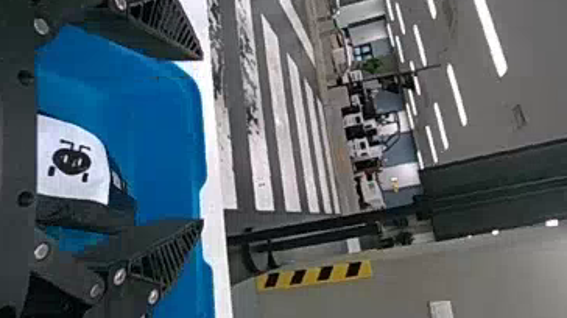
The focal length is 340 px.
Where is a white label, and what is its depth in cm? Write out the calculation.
Position in the image: (72, 158)
Edges: (73, 125), (73, 198)
Span in the image = 198 - 125 = 73 px
Physical span ≈ 5.6 cm
Depth = focal length × physical span / span in the image = 340 × 5.6 / 73 = 26.1 cm
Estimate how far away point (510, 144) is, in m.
4.489
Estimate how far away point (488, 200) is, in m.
1.442
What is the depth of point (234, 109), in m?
2.560
